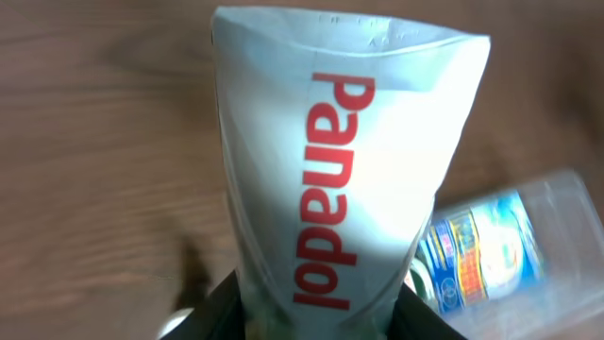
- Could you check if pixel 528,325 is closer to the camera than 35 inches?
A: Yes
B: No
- A
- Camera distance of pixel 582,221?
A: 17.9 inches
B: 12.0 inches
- A
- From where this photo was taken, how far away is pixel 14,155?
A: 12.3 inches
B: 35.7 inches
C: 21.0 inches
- A
